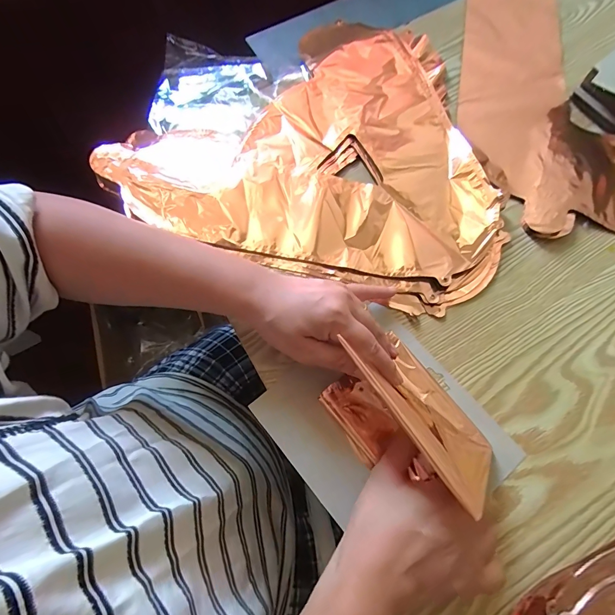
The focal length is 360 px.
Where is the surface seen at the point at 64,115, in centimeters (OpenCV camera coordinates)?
(-47.1, -37.2, 69.2)

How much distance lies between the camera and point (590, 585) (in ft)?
0.94

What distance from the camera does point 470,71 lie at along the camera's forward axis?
1.527 feet

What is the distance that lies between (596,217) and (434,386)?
27.0cm

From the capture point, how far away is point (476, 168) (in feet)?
1.28

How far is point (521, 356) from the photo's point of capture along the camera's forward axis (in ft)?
1.14

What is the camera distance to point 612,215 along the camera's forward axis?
39.3cm

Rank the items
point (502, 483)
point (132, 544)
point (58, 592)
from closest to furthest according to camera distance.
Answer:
point (58, 592) → point (132, 544) → point (502, 483)

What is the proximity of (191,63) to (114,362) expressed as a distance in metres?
0.70

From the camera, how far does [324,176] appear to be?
39.8cm

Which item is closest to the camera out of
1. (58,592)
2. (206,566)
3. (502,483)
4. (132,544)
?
(58,592)

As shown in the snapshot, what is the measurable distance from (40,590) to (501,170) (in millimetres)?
516

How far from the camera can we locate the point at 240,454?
0.38 meters

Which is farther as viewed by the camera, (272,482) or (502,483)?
(272,482)

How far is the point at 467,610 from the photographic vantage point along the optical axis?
28.1cm

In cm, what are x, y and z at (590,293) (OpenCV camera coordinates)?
(29.5, -1.5, 37.1)

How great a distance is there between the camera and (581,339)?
35.3cm

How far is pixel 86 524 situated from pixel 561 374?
15.75 inches

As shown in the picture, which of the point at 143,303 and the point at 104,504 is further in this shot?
the point at 143,303

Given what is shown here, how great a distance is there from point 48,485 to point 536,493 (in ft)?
1.19

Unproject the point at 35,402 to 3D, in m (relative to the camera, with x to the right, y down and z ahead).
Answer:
(-0.178, 0.062, 0.234)

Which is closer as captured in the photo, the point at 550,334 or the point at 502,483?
the point at 502,483

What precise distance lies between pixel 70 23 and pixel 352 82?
67.7 centimetres
